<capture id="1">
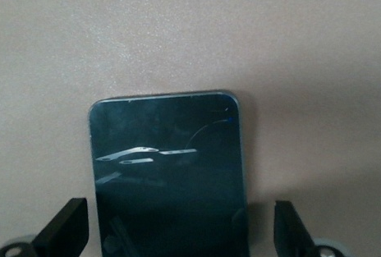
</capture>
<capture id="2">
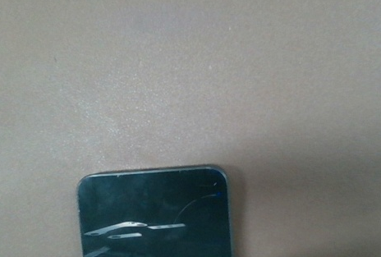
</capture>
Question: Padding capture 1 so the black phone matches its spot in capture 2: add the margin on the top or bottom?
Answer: top

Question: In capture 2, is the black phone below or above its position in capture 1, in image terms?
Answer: below

